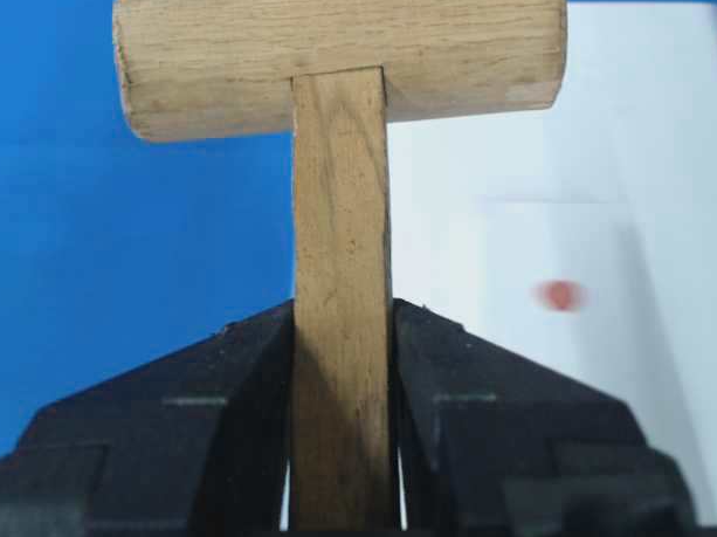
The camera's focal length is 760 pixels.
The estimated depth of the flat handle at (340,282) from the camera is 0.136m.
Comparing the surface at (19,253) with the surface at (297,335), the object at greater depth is the surface at (19,253).
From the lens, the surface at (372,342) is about 0.132m away.
